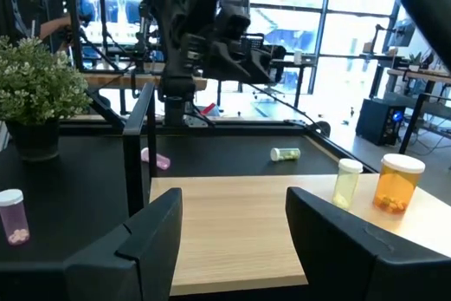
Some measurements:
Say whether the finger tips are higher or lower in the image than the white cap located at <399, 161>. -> lower
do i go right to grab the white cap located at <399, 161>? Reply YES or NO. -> YES
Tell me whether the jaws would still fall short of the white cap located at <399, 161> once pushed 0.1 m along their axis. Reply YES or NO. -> YES
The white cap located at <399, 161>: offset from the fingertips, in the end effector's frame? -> right: 0.218 m; down: 0.073 m; forward: 0.223 m
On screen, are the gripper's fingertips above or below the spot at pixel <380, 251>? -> above
